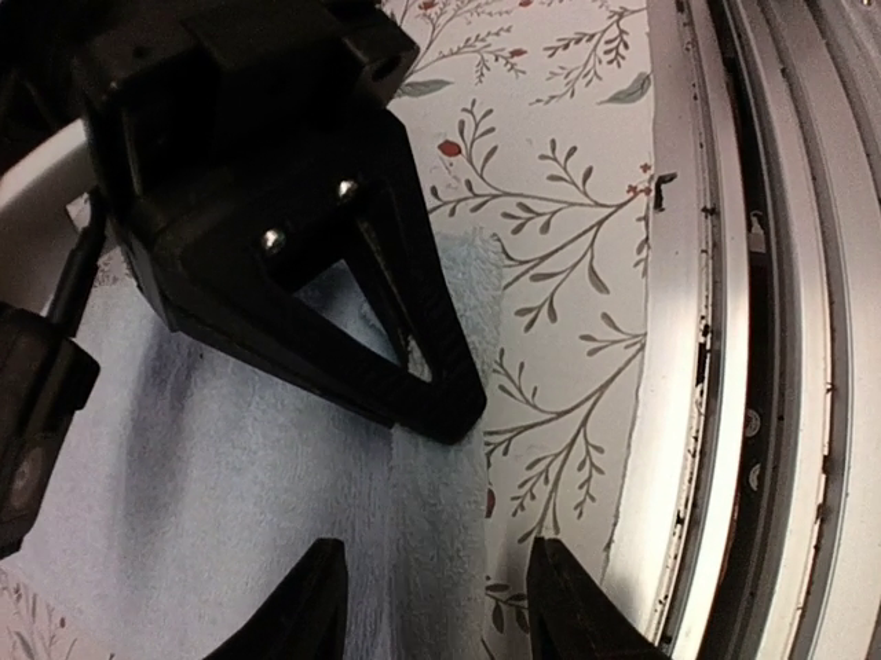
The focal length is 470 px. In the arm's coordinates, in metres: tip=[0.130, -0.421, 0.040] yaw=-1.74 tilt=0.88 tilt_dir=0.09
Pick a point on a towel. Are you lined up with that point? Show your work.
Towel: pixel (203, 470)
Spot straight below the gripper: (470, 549)
Offset right in the picture ≈ -0.104 m
Offset up in the picture ≈ 0.021 m
Picture right, in the arm's axes = (cos(yaw), sin(yaw)) = (cos(-1.74), sin(-1.74)) = (-0.168, -0.986)
Picture up, in the arm's axes = (-sin(yaw), cos(yaw)) = (0.986, -0.168)
Move = offset right · picture right + offset up · picture up = -0.104 · (-0.168, -0.986) + 0.021 · (0.986, -0.168) = (0.038, 0.099) m
Target = tip + move = (0.130, -0.421) + (0.038, 0.099) = (0.168, -0.322) m
Distance to move = √(0.038² + 0.099²) = 0.106 m
Lined up (within 0.02 m)? 0.106 ≥ 0.02, so no
